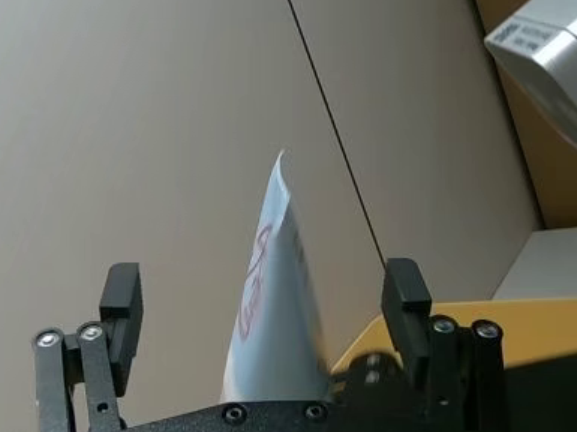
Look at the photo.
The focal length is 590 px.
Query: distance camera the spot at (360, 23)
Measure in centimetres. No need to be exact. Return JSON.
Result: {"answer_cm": 64}
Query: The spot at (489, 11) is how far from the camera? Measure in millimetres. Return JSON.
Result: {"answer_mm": 860}
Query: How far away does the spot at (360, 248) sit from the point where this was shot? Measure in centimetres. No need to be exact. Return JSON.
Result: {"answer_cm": 60}
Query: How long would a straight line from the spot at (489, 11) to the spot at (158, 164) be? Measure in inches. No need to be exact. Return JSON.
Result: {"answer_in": 25}
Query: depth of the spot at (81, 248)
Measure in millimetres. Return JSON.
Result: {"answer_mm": 363}
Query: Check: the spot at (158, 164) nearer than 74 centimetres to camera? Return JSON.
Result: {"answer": true}
